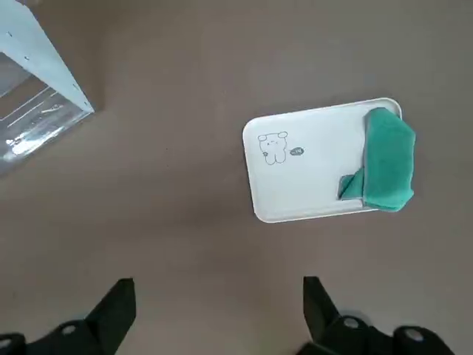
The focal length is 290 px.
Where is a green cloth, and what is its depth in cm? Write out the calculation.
Pixel: (386, 168)
Opposite edges: (371, 208), (397, 116)
Apparent span = √((397 − 371)² + (208 − 116)²) = 96 px
Actual span ≈ 18.4 cm
Depth = focal length × actual span / apparent span = 290 × 18.4 / 96 = 55.6 cm
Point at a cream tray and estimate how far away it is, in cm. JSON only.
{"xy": [310, 174], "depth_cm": 59.0}
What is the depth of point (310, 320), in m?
0.122
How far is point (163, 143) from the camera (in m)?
0.604
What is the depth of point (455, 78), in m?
0.532
